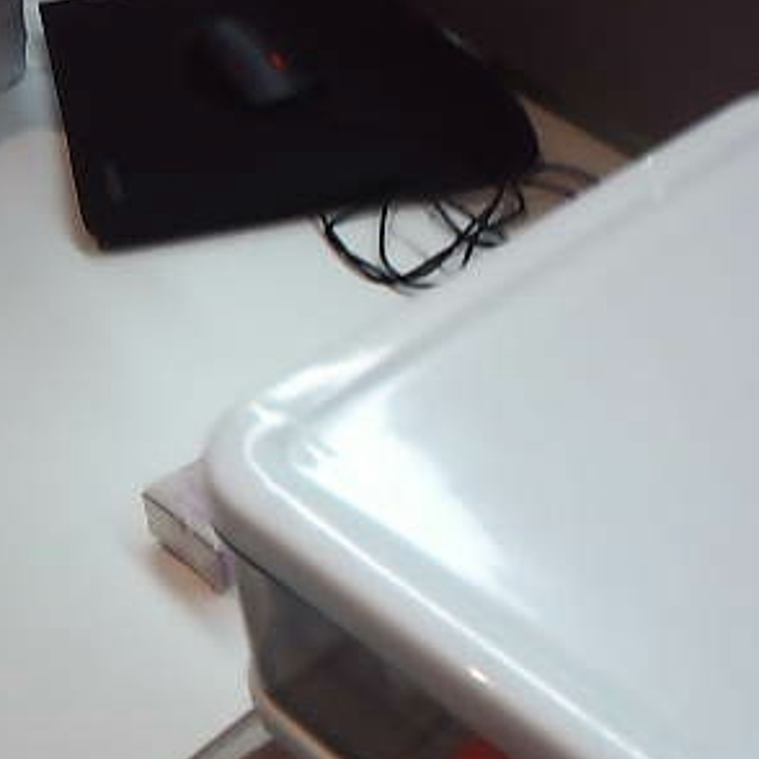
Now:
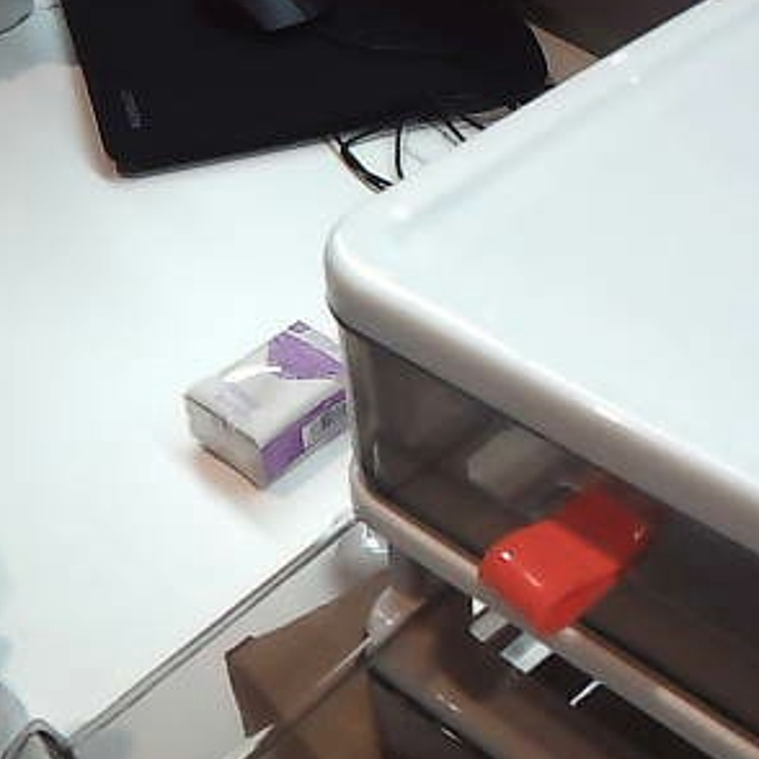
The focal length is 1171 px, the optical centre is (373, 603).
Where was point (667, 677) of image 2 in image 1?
out of view
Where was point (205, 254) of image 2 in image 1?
[179, 335]
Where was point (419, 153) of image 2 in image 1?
[403, 233]
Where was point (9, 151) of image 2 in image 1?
out of view
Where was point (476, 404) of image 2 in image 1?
[356, 639]
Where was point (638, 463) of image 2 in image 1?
[521, 742]
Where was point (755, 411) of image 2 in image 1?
[654, 688]
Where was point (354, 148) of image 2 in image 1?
[339, 228]
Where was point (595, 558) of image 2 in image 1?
out of view
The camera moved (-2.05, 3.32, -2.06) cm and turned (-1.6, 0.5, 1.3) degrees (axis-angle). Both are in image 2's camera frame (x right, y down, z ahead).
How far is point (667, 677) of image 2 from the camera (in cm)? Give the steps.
Same point in image 1: out of view, so can't triangulate
Depth by eye ≈ 19.9 cm
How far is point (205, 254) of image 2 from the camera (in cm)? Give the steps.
Same point in image 1: (179, 335)
Lens distortion: small
Without the rotation = (179, 335) rotated by (1.6, -0.5, -1.3) degrees = (161, 305)
Disparity in y = 305 - 254 = 51 px
Pixels from centre = 305 - 603 = -298 px
Depth = (focal length × move down - pixels from centre × move ahead) / disparity = (1171 × 3.32 - (-298) × (-2.06)) / 51 = (3887.72 - 613.88) / 51 = 3273.84 / 51 = 64.2 cm
